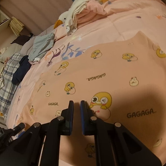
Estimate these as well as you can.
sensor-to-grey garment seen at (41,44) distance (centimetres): 49.6
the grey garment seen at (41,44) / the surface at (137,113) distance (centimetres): 66.6
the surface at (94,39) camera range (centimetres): 21.7
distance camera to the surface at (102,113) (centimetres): 9.2
